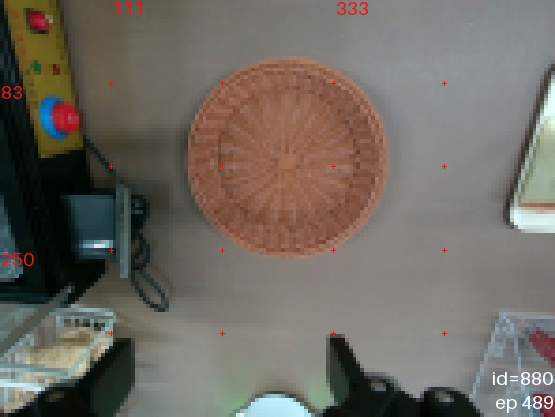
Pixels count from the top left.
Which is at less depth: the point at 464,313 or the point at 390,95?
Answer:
the point at 390,95
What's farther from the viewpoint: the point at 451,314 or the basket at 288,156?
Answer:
the point at 451,314
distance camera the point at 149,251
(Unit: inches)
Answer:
roughly 24 inches
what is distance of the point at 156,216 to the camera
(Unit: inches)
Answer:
roughly 23 inches
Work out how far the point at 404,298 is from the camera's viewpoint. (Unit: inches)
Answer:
roughly 24 inches
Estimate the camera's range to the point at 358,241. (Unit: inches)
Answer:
roughly 23 inches
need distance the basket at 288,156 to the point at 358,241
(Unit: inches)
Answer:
roughly 8 inches
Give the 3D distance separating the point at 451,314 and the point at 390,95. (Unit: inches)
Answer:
roughly 16 inches
